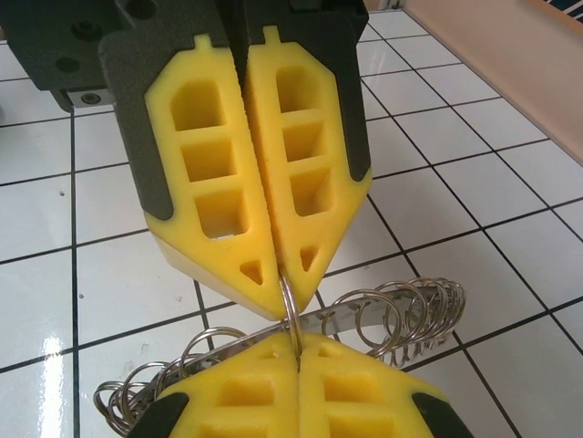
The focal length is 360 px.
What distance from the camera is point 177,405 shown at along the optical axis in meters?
0.060

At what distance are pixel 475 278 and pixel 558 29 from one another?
0.396 meters

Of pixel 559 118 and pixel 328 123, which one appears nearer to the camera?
pixel 328 123

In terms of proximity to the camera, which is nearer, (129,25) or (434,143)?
(129,25)

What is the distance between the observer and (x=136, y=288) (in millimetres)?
312

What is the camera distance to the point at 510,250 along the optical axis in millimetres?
371

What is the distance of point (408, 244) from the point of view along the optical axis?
365 mm

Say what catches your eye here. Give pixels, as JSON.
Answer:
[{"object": "thin keyring", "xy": [288, 299]}]

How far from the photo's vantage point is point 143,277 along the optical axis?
319 millimetres

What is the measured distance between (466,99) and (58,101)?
1.834 feet

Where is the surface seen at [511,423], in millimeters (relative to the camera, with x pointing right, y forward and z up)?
(168, 271, -153)

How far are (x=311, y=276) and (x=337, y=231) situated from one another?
13mm

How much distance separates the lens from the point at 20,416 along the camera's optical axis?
0.248 m

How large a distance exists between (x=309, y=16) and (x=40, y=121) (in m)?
0.470

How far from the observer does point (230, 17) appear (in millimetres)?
86

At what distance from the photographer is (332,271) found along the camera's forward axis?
1.112 ft

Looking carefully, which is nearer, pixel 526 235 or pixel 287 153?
pixel 287 153

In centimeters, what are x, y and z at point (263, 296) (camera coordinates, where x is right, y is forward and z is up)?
(-0.6, 8.2, -1.7)
